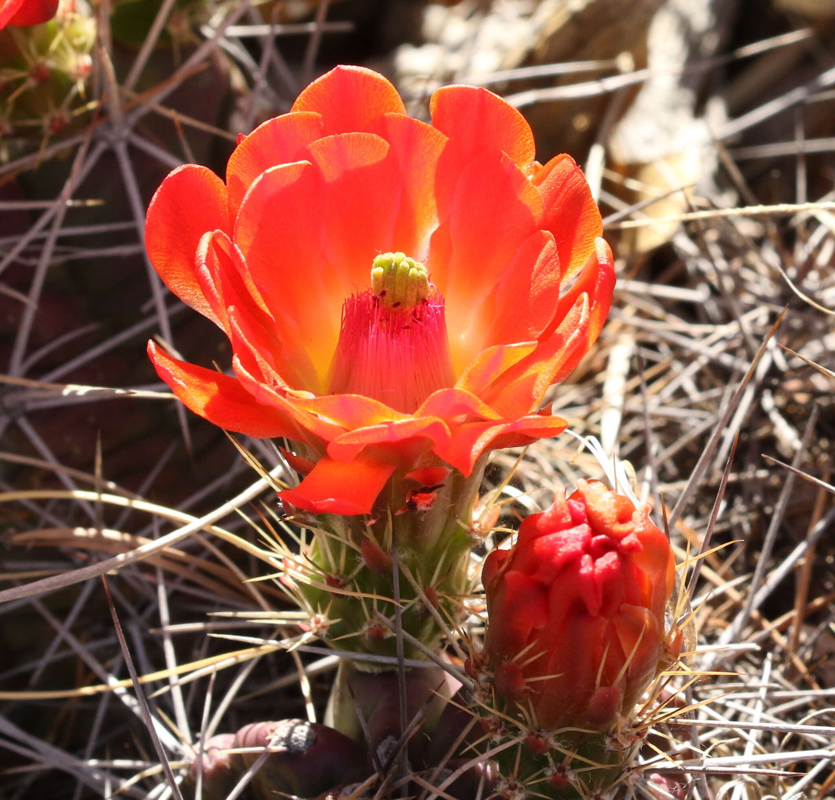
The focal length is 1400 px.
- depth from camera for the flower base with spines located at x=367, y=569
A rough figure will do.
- 161mm.
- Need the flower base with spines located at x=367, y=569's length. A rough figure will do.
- 26mm.
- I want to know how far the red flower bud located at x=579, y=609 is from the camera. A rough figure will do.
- 144mm.
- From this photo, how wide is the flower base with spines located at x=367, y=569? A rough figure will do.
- 18mm.
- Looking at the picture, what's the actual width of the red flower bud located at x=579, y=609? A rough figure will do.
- 21mm.
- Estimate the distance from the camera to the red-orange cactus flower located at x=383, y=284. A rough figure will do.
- 164mm.
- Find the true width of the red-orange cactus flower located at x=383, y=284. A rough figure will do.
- 50mm.
